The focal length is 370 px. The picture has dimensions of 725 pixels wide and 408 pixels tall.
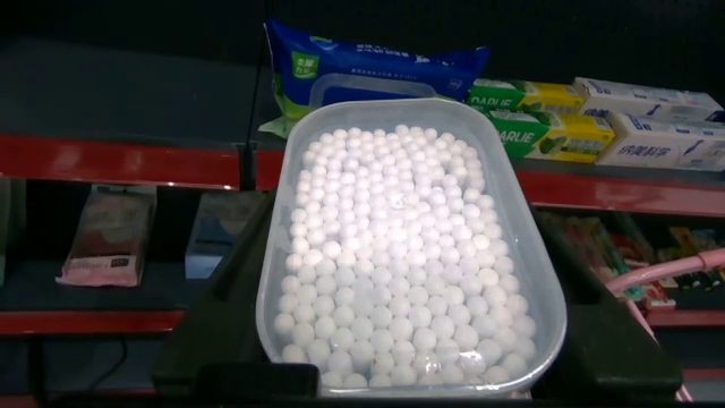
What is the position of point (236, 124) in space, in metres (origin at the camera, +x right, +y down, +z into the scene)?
(-0.124, -0.080, 0.374)

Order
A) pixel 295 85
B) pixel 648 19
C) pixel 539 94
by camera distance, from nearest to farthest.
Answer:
pixel 295 85
pixel 539 94
pixel 648 19

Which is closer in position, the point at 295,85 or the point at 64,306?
the point at 295,85

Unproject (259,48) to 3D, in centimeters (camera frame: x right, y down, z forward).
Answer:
(-12.4, -19.4, 46.2)

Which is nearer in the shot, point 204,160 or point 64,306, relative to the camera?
point 204,160

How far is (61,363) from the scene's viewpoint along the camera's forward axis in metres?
0.927

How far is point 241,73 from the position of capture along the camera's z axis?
42.8 cm

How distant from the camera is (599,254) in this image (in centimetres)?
89.2

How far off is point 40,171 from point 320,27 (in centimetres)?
37.3

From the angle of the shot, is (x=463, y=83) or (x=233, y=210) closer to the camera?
(x=463, y=83)

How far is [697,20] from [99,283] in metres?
1.117

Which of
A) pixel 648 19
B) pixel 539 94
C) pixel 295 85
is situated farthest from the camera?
pixel 648 19

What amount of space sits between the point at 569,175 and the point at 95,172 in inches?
19.18

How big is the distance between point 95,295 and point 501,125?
28.08 inches

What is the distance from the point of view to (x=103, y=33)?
42.8 cm

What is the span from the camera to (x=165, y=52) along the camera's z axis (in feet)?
1.397

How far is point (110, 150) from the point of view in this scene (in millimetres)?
336

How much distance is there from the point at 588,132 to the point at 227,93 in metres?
0.396

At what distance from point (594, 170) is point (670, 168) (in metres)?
0.121

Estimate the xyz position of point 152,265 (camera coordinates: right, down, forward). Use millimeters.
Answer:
(-389, 117, 697)

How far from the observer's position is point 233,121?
14.80 inches

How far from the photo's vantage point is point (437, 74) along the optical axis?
1.010 feet

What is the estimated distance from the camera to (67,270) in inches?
25.26
